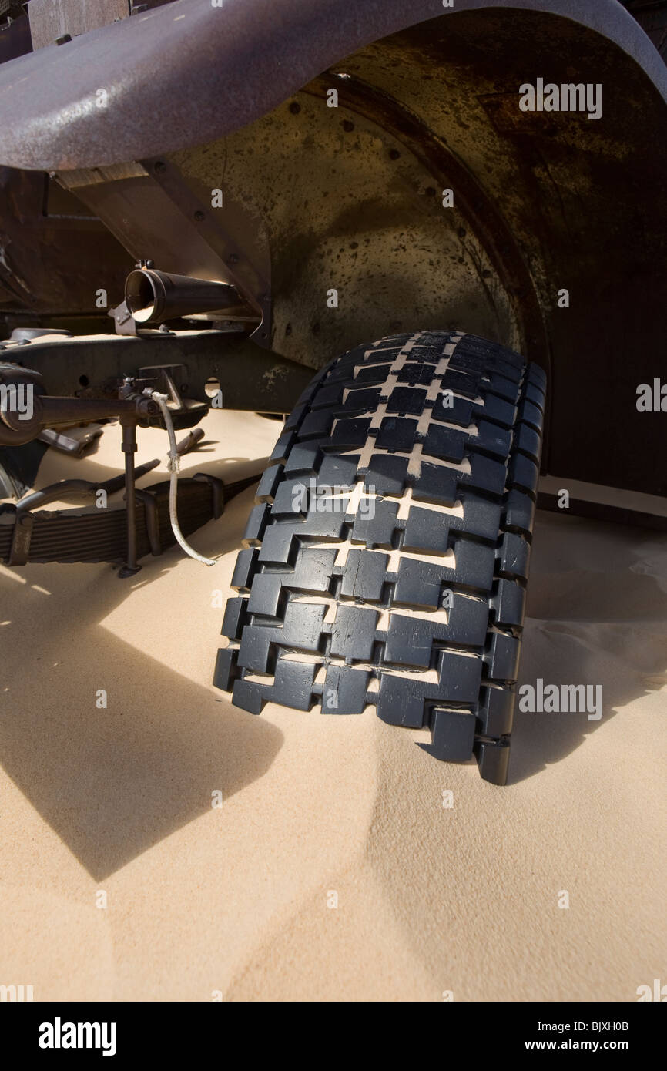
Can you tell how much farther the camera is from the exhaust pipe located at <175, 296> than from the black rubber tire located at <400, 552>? Just about 0.19 m.
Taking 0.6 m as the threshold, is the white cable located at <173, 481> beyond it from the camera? Yes.
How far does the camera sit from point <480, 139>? About 1.35 m.
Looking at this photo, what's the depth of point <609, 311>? Depth: 1.47 m.
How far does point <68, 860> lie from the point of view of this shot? I'd say 0.94 m.
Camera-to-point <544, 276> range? Approximately 1.47 m.
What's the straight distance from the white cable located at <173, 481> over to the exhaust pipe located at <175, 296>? It's about 0.22 m.
